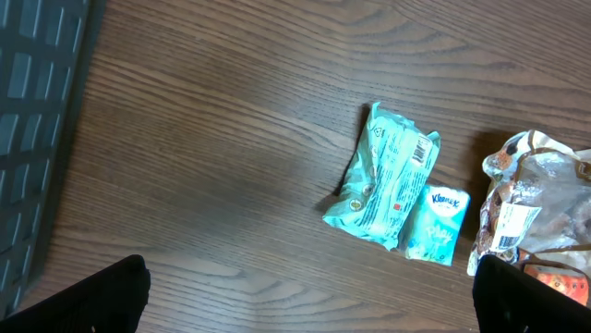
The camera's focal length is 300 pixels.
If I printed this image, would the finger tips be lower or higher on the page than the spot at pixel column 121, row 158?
lower
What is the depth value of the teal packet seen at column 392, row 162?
approximately 27.4 centimeters
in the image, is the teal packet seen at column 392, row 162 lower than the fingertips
no
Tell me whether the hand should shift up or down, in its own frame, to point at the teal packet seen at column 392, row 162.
down
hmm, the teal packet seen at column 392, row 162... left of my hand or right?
right
